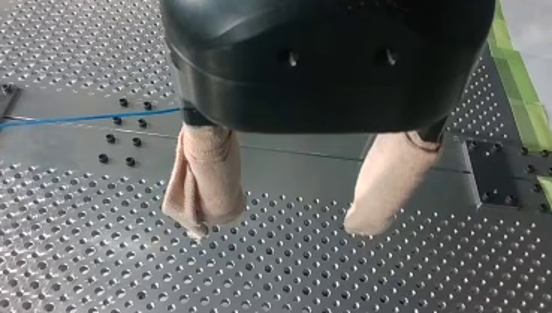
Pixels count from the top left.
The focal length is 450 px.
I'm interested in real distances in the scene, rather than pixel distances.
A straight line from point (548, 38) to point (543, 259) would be 456 mm long.
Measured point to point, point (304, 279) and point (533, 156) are 366 mm apart.
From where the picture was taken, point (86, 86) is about 593 mm away.
